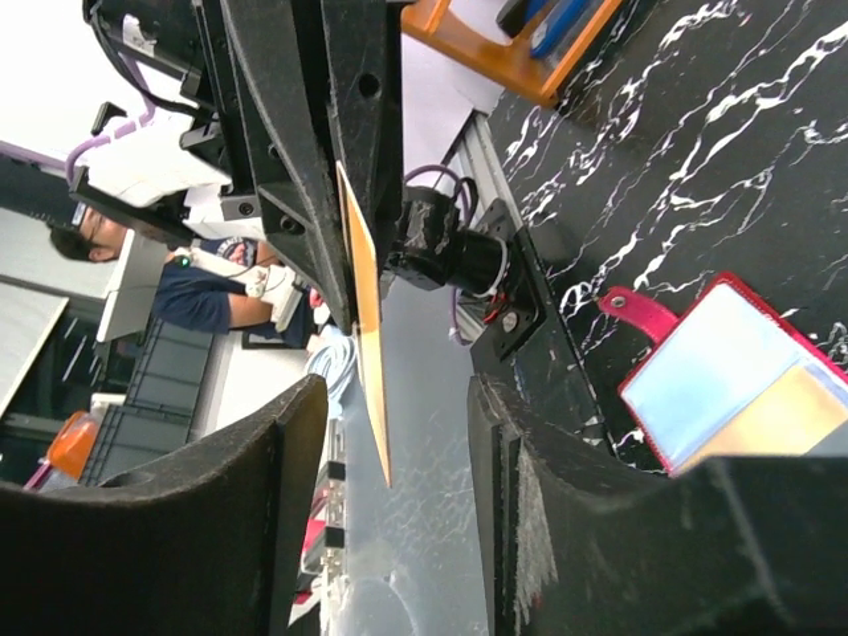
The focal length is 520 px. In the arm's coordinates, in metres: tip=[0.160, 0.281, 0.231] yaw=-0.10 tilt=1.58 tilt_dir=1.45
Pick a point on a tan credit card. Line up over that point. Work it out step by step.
Tan credit card: pixel (361, 244)
Spot straight below the gripper: (827, 508)
Offset right in the image ≈ 0.019 m (measured in the arm's xy plane; from this camera angle, the point appears left of the landing spot)
Offset up in the image ≈ 0.028 m
Image right, in the arm's axes = (cos(yaw), sin(yaw)) = (cos(-0.10), sin(-0.10)) = (0.995, -0.100)
Image up, in the arm's axes = (-sin(yaw), cos(yaw)) = (0.100, 0.995)
Move = offset right × image right + offset up × image up = 0.019 × (0.995, -0.100) + 0.028 × (0.100, 0.995) = (0.022, 0.026) m
Target = tip + move = (0.160, 0.281) + (0.022, 0.026) = (0.182, 0.307) m
Length of the move = √(0.022² + 0.026²) = 0.034 m
Lined up already (within 0.02 m)? 0.034 ≥ 0.02, so no
